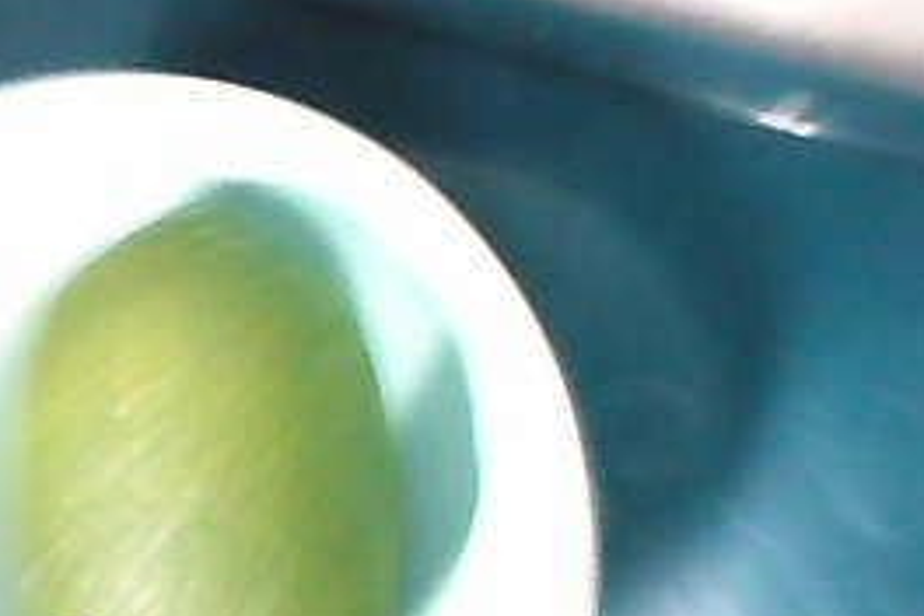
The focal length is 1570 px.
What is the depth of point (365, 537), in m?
0.213
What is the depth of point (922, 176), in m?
0.238
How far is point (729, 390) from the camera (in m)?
0.244
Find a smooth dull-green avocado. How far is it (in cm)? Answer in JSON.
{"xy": [201, 467], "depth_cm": 20.3}
